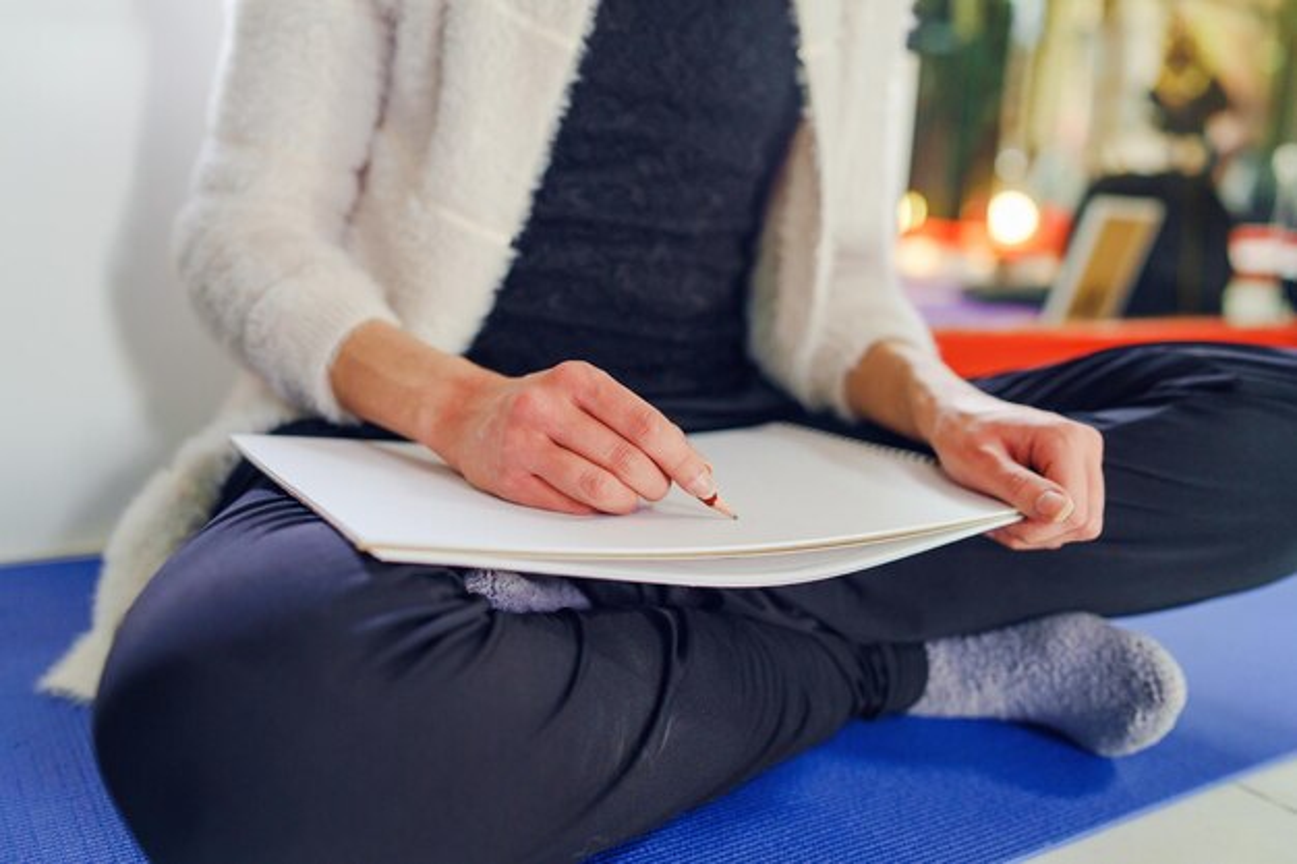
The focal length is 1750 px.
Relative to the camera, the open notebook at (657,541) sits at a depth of 68.6 centimeters.
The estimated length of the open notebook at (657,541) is 32.7 centimeters.
